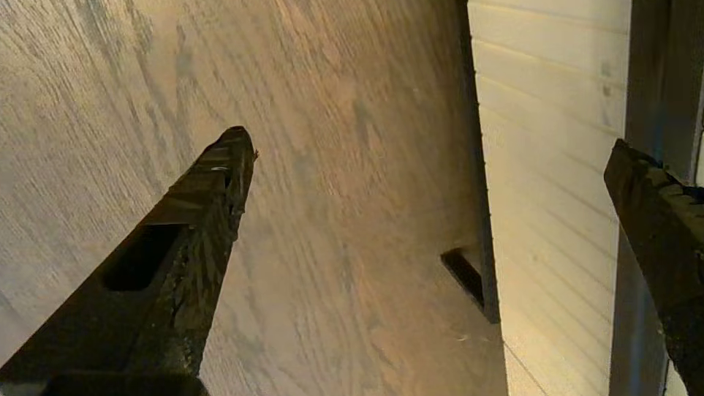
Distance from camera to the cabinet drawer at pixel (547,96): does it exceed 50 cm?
no
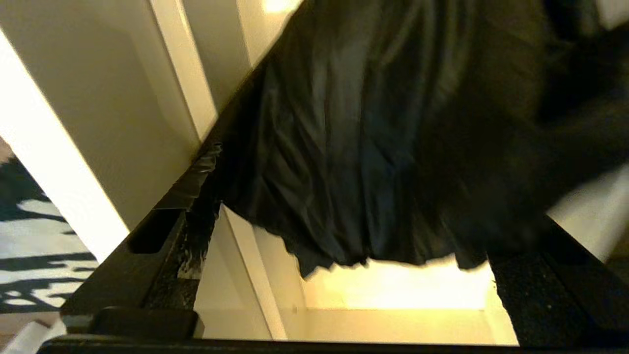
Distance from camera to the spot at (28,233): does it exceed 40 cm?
yes
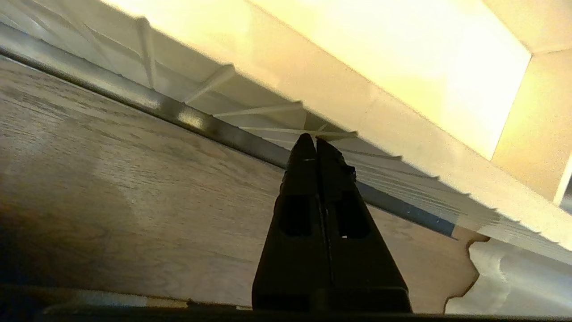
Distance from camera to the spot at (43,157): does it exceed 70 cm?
no
